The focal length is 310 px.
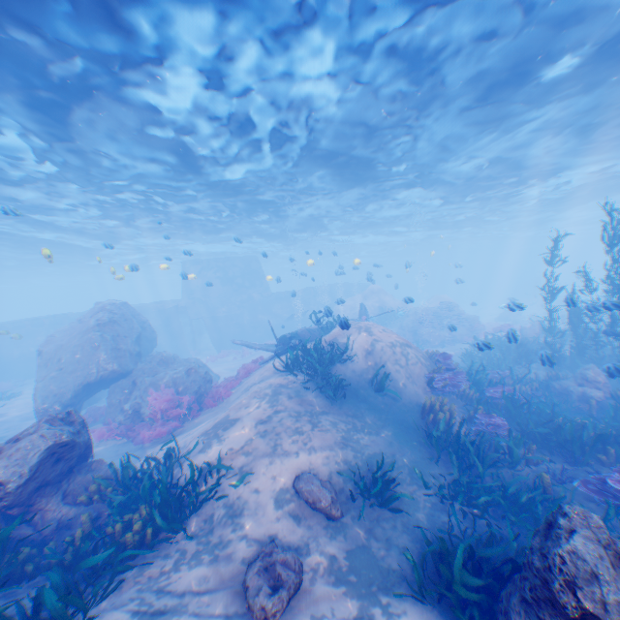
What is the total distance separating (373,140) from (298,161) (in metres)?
4.16

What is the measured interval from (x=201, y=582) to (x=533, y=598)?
4918 millimetres

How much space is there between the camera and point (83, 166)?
15742 millimetres

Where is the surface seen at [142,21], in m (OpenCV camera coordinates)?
(-4.41, -7.60, 8.18)

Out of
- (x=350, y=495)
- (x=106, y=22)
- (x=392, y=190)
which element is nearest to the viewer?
(x=350, y=495)

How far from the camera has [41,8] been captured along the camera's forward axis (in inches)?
299

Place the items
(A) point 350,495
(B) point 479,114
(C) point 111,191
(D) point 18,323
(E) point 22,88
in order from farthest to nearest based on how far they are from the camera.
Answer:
(D) point 18,323 > (C) point 111,191 > (B) point 479,114 > (E) point 22,88 > (A) point 350,495

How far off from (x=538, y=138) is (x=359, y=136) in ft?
33.7

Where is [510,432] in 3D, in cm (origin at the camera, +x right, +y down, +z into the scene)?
(566, 347, 877)

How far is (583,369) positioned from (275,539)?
43.7 feet

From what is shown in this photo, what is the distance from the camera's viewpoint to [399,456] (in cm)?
847

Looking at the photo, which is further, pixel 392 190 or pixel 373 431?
pixel 392 190

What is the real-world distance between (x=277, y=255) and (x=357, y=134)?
127ft

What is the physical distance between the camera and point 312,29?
8.86m

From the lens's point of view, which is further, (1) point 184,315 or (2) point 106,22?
(1) point 184,315

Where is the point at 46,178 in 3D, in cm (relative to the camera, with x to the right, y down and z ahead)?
(-1425, -711, 1680)

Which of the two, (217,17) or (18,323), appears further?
(18,323)

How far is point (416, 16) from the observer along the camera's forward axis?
8.74m

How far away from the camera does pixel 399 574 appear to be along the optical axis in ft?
18.2

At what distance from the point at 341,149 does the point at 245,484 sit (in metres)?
15.8

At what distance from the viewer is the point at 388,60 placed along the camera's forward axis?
10.3m

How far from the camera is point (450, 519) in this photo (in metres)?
6.70

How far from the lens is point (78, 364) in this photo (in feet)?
47.2
